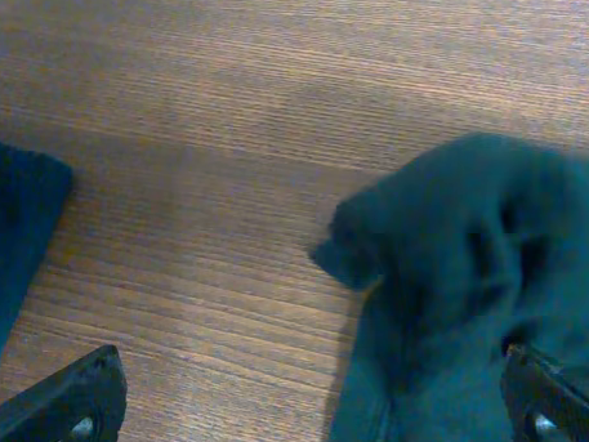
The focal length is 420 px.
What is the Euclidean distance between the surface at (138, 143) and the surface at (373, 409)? around 6.8 in
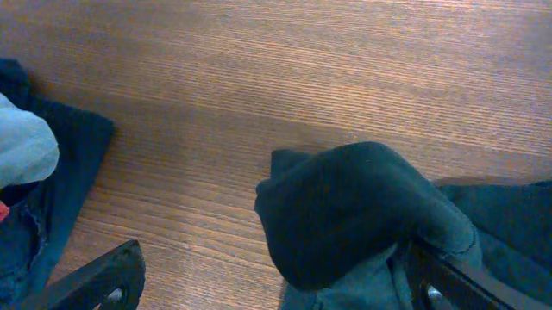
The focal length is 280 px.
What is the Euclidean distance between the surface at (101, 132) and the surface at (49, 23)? around 5.5 in
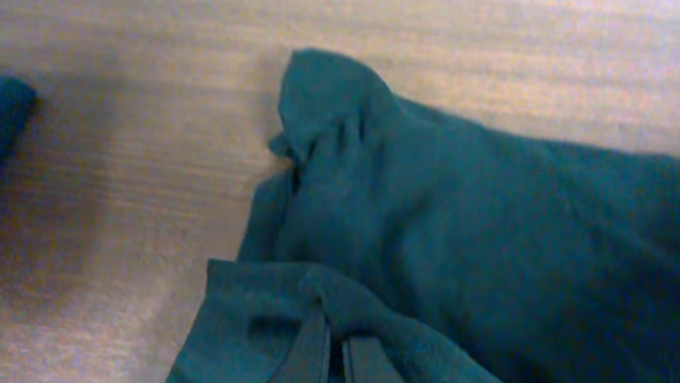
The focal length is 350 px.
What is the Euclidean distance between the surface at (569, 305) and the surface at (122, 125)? around 12.3 in
